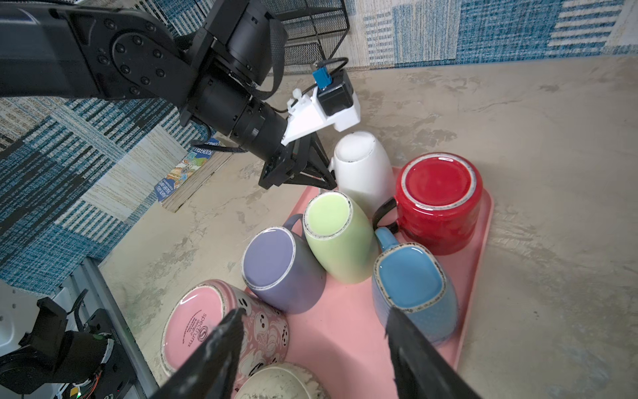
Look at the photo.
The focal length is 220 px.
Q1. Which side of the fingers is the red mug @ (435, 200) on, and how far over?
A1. Measured sideways from the fingers, the position of the red mug @ (435, 200) is 12.4 centimetres to the right.

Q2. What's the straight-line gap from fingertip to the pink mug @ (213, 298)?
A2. Distance from the fingertips to the pink mug @ (213, 298): 16.8 centimetres.

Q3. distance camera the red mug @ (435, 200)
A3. The distance from the camera to the red mug @ (435, 200) comes out to 22.6 centimetres.

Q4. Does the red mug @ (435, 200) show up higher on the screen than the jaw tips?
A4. Yes.

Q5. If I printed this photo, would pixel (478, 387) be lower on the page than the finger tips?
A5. Yes.

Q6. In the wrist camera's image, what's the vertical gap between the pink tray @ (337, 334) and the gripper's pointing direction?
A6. On the wrist cam picture, the pink tray @ (337, 334) is away from where the fingers aim, vertically, by 17.4 centimetres down.

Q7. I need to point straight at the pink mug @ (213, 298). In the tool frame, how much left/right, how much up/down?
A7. To center the pink mug @ (213, 298) on the tool axis, the gripper moves 9.8 centimetres to the left and 9.7 centimetres down.

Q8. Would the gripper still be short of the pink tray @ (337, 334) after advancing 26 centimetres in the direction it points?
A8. no

